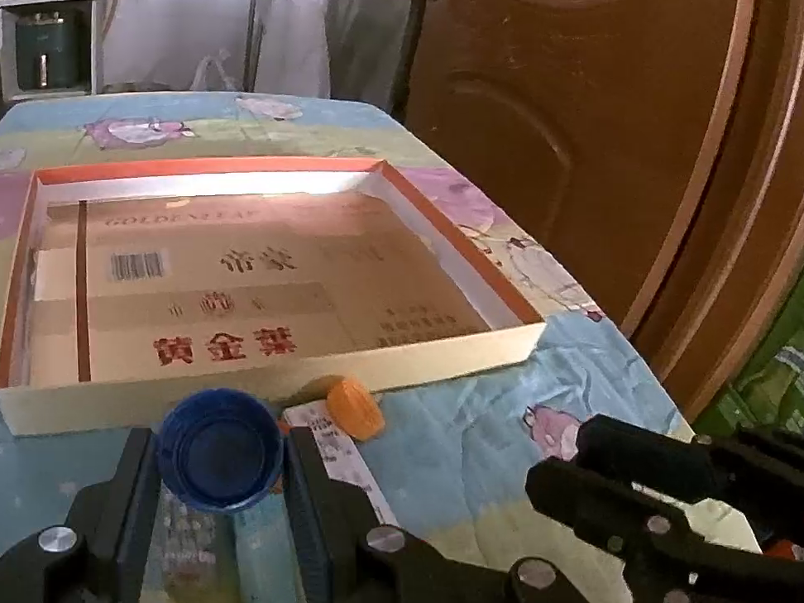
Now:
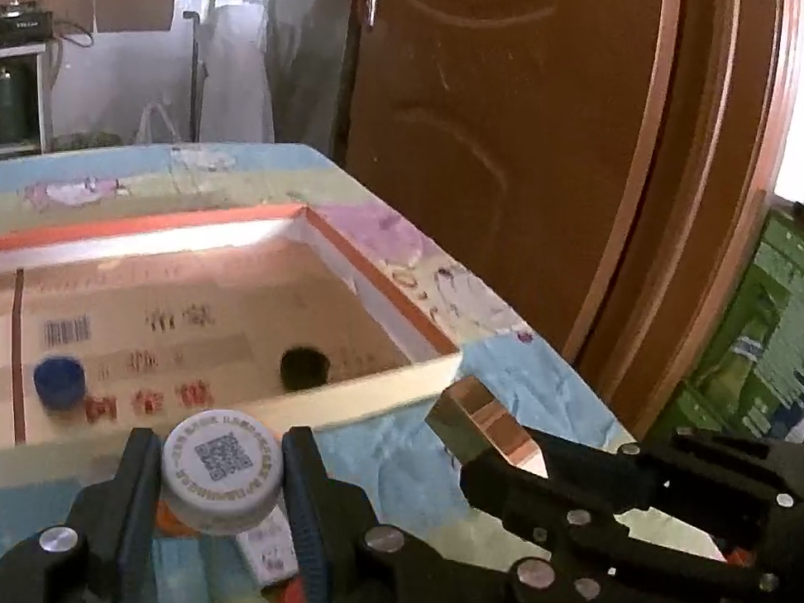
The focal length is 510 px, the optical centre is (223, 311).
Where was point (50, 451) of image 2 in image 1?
[118, 392]
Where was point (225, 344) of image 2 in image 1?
[304, 292]
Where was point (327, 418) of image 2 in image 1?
[410, 378]
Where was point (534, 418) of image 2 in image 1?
[605, 398]
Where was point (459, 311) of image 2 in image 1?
[532, 282]
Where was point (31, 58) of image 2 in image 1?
[86, 4]
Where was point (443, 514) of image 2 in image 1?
[521, 487]
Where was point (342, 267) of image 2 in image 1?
[419, 226]
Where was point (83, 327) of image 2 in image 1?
[154, 262]
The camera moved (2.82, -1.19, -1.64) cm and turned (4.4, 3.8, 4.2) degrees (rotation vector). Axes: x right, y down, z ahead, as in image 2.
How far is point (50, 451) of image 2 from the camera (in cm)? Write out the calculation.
Same point in image 1: (118, 392)
Lens distortion: too large to triangulate
Depth by eye ≈ 22.2 cm
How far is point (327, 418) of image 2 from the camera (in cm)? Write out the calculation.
Same point in image 1: (410, 378)
Lens distortion: too large to triangulate
Depth by eye ≈ 27.3 cm
